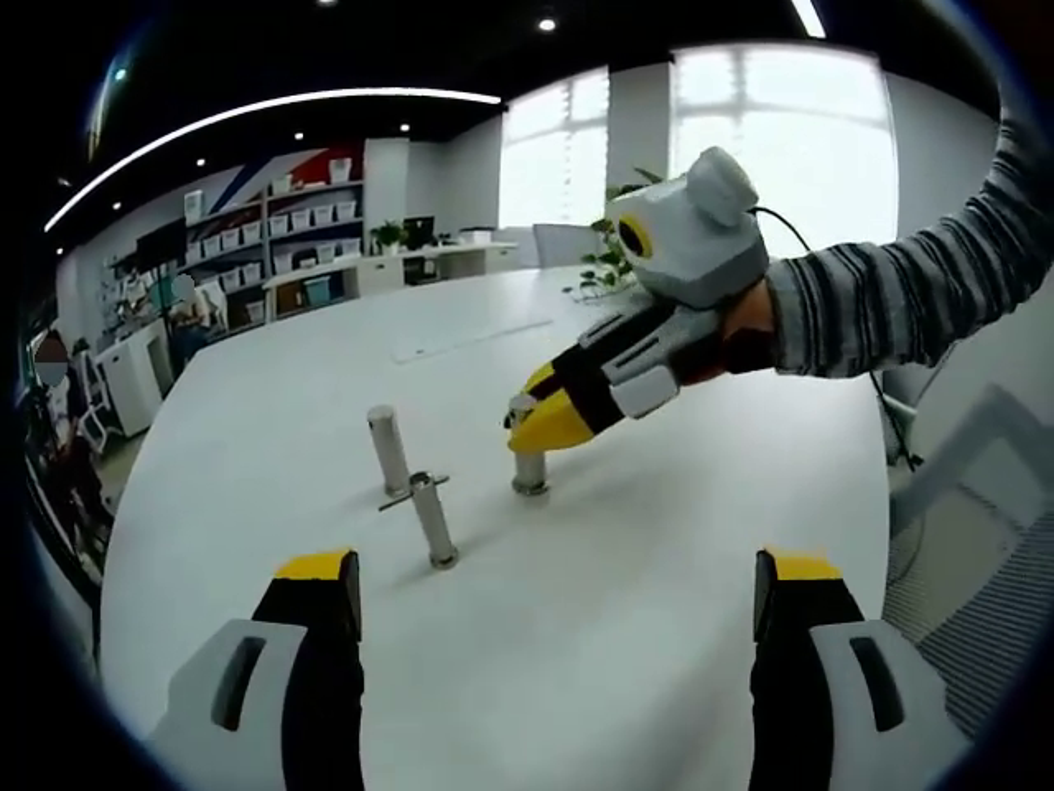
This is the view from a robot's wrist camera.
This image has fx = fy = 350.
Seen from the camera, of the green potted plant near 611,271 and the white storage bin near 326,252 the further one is the white storage bin.
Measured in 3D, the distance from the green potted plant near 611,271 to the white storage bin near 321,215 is 483.2 centimeters.
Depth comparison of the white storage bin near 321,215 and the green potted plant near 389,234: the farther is the white storage bin.
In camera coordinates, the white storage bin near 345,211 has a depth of 374.1 centimeters.
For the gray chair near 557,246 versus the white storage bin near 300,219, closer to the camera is the gray chair.
